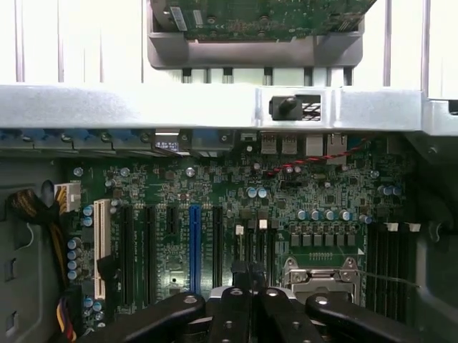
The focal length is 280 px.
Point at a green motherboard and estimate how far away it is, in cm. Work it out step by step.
Location: (209, 21)
Opposite edges: (174, 21), (360, 21)
Apparent span = 360 - 174 = 186 px
True span ≈ 14.5 cm
Depth = focal length · true span / apparent span = 280 · 14.5 / 186 = 21.8 cm
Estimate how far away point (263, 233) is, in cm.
25.3
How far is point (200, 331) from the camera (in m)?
0.091
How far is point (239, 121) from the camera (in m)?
0.106
